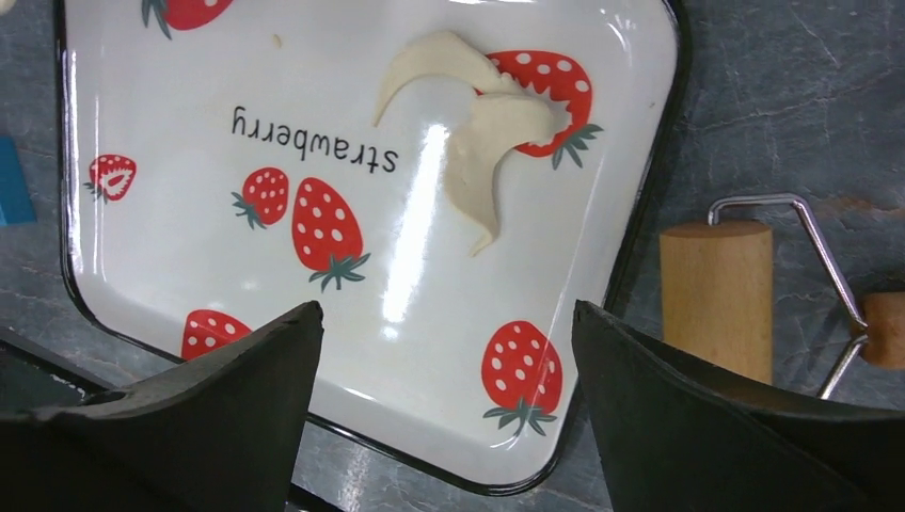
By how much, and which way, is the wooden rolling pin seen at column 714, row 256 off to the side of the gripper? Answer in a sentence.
The side-to-side move that centers the gripper on the wooden rolling pin seen at column 714, row 256 is 100mm to the right.
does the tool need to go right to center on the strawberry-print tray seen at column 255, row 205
no
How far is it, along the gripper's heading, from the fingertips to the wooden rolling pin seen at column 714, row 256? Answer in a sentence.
Projected onto the approach axis, the distance from the fingertips to the wooden rolling pin seen at column 714, row 256 comes to 28mm.
